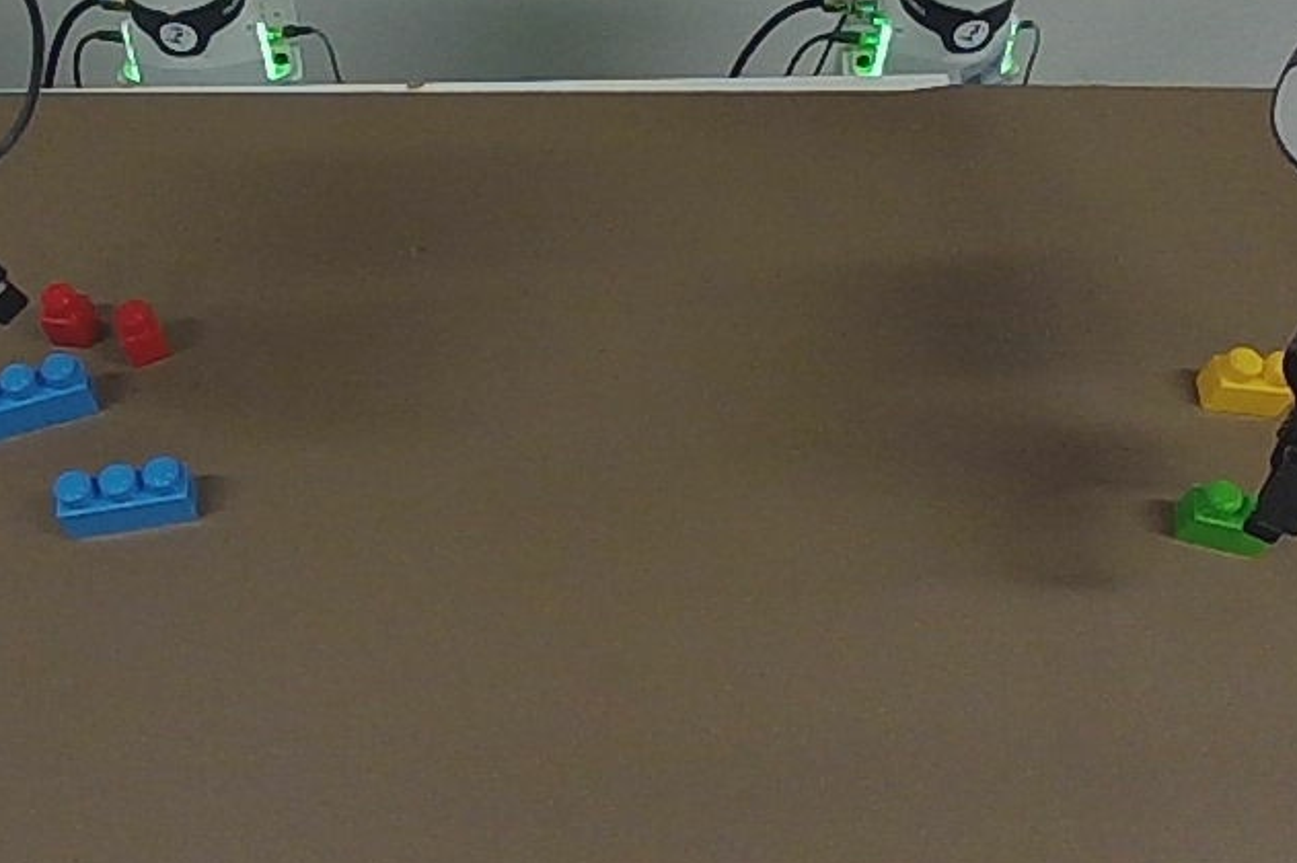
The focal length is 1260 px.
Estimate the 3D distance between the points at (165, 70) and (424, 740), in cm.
78.9
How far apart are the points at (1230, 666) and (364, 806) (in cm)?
62.1
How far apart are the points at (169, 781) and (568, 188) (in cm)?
60.2
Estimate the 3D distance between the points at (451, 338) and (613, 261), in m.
0.16
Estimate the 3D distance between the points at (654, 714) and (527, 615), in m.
0.12
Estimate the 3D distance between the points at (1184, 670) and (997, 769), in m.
0.16
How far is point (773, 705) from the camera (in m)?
0.89
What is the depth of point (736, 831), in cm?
84.1
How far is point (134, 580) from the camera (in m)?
0.94
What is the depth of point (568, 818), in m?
0.84
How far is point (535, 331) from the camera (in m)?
1.07
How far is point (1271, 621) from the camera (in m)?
0.93
